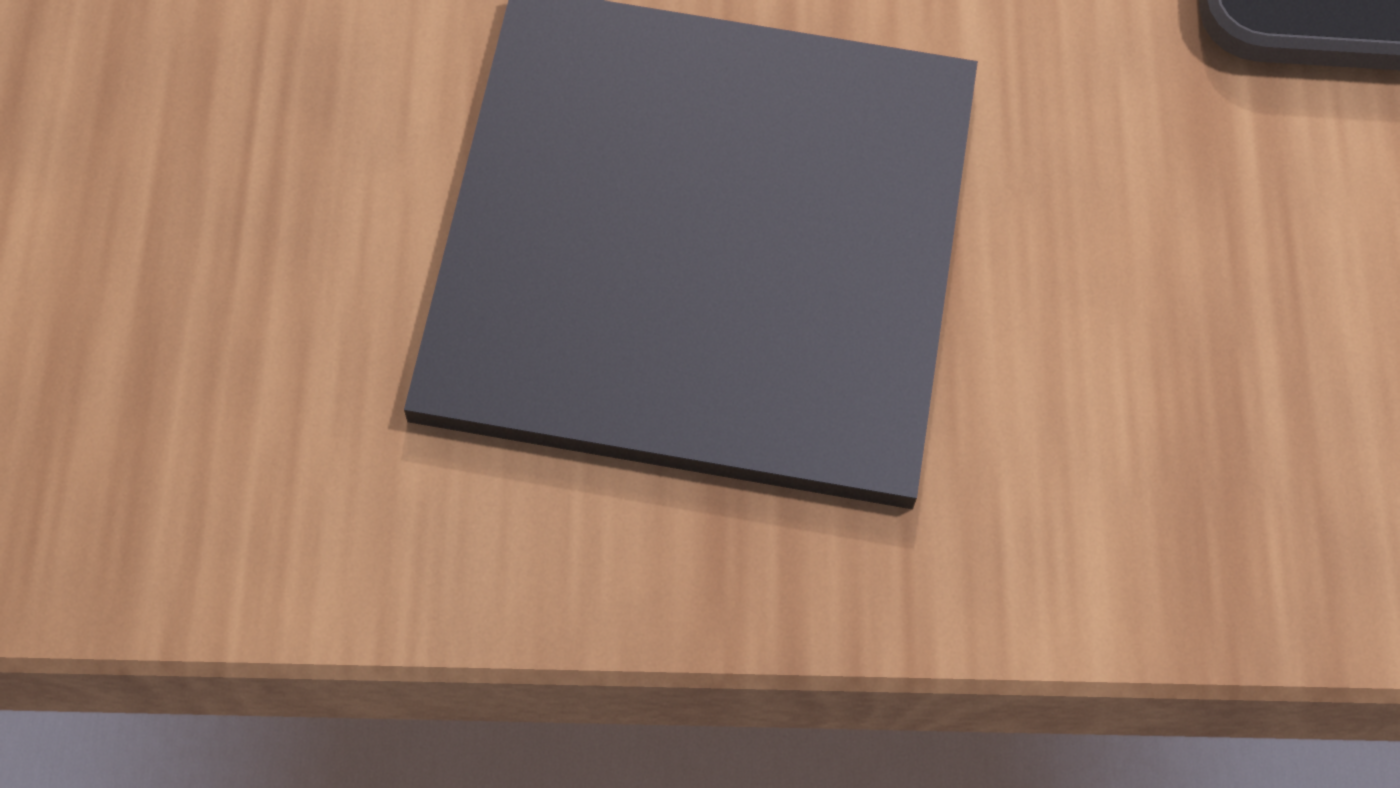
distance from camera to the tile at 701,248, in mm?
I'd say 358 mm.
Tell me the distance between the camera and pixel 212,754. Answer in mm.
It's about 1193 mm away.
Need depth of pixel 540,221 from the camera. Answer in mm.
It's 359 mm away.
depth of pixel 745,130
Answer in mm.
Roughly 368 mm from the viewpoint.
So how far away from us is pixel 788,109 in this picture, in mm?
About 370 mm.
Determine the distance from the tile at 701,248 to pixel 788,109. Answer in mm.
Just about 33 mm.
